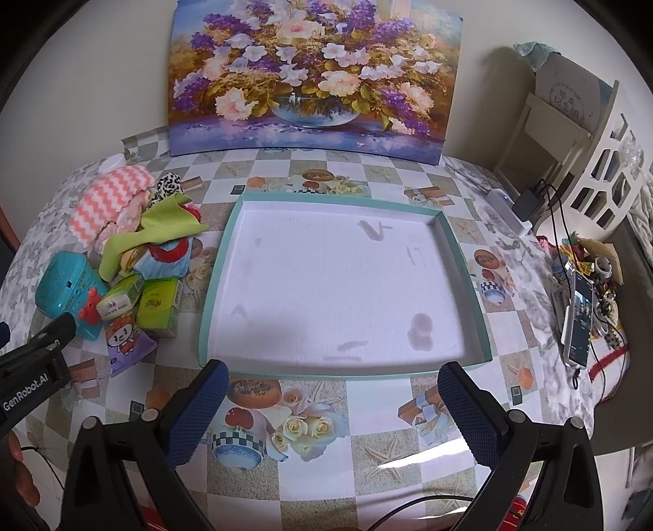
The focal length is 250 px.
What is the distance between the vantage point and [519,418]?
5.7 cm

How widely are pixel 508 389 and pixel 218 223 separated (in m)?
0.439

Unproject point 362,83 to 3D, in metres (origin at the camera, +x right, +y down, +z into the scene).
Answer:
(0.061, -0.390, 0.358)

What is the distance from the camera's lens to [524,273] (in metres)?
0.343

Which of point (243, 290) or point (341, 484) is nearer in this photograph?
point (341, 484)

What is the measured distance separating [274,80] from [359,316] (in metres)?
0.447

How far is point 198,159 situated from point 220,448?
492 mm

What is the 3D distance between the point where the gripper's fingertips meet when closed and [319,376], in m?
0.076

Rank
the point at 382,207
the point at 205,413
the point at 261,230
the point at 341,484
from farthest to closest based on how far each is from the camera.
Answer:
the point at 382,207 > the point at 261,230 > the point at 341,484 > the point at 205,413

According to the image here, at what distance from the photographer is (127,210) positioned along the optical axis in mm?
216

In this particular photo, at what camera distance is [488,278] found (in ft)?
1.052

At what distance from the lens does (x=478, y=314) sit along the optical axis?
0.254 meters

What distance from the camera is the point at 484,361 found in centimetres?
23.2

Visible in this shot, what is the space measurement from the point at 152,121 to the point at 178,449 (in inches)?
28.46

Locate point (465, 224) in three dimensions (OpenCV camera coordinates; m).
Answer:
(0.234, -0.111, 0.381)

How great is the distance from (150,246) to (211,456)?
0.242 metres

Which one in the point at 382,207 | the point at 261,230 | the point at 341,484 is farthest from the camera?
the point at 382,207

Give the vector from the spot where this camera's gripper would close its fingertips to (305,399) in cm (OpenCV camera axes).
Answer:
(-2.4, 6.6, 8.5)

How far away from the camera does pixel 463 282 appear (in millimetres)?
286

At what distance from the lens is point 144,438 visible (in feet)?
0.158

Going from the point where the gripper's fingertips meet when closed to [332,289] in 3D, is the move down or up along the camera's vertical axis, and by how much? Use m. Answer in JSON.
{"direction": "up", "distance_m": 0.035}

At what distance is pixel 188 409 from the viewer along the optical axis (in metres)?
0.067

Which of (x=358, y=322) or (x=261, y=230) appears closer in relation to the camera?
(x=358, y=322)

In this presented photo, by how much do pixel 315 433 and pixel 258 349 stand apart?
0.097 meters

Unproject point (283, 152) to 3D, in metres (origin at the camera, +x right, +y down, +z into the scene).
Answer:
(-0.091, -0.260, 0.428)

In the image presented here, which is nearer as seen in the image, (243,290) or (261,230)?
(243,290)

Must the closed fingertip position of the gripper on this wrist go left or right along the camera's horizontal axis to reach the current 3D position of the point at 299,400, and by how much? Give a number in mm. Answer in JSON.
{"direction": "left", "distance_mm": 30}
